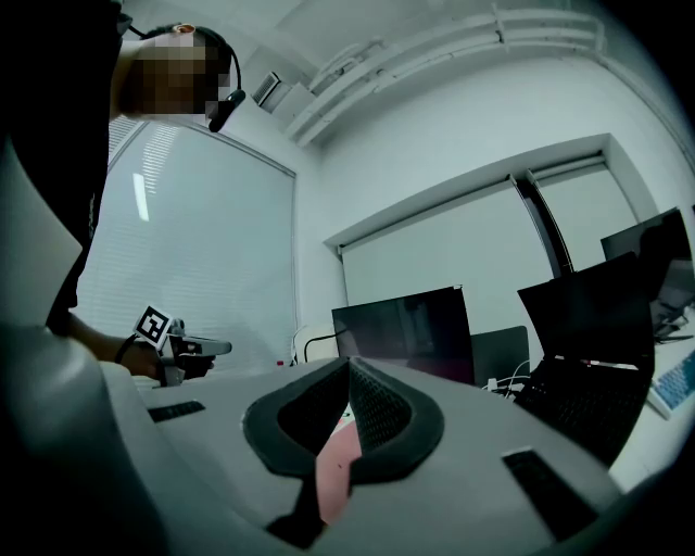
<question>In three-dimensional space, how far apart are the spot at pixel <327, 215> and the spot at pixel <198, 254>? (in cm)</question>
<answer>96.3 centimeters.</answer>
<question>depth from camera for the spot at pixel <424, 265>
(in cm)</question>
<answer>92.0 centimeters.</answer>
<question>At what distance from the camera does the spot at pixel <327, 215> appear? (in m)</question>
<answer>1.303 meters.</answer>
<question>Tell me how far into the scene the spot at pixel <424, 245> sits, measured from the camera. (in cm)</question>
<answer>93.4 centimeters.</answer>
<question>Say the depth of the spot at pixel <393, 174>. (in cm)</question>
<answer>95.8 centimeters.</answer>
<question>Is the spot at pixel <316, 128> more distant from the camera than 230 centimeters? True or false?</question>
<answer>False.</answer>
